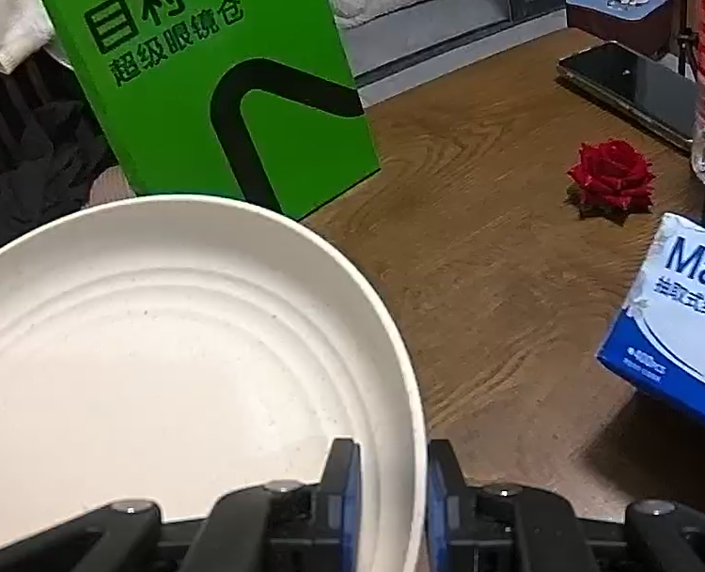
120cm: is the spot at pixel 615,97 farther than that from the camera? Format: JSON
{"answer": false}
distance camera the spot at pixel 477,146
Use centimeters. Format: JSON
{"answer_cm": 54.9}
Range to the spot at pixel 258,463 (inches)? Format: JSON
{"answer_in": 6.7}
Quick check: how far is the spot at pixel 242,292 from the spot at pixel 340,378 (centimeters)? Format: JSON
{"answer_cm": 4.3}
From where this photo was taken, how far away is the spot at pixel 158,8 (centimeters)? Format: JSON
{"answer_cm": 39.9}
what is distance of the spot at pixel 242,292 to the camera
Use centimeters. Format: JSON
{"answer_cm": 19.7}
